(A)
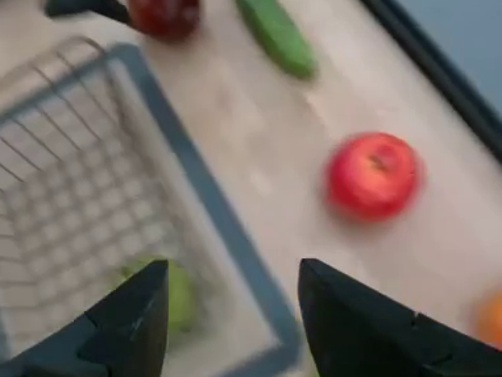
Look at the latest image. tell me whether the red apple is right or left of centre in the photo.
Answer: right
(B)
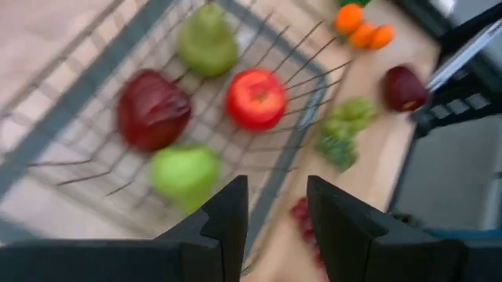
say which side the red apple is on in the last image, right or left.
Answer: right
